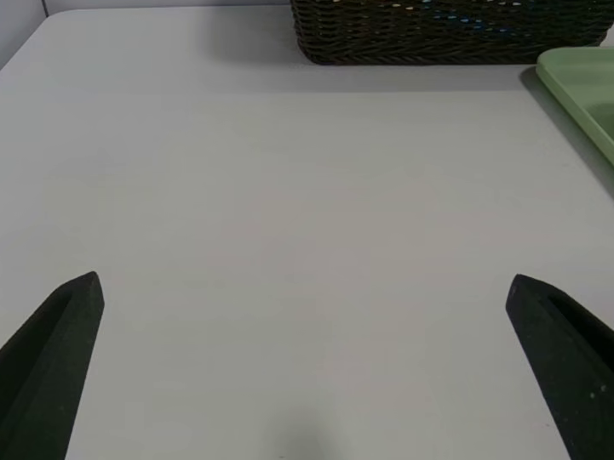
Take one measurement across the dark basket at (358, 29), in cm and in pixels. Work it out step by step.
Physical span ≈ 23.6 cm
Opposite edges: (296, 29), (608, 29)
Span in pixels = 608 − 296 = 312 px
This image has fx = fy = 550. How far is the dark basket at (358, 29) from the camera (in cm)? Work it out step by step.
Distance from the camera = focal length × physical span / span in pixels = 550 × 23.6 / 312 = 41.6 cm
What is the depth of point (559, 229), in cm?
28.4
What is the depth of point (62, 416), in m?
0.097
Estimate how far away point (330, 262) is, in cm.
27.1
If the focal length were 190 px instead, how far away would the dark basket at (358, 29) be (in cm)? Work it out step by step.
Distance from the camera = focal length × physical span / span in pixels = 190 × 23.6 / 312 = 14.4 cm
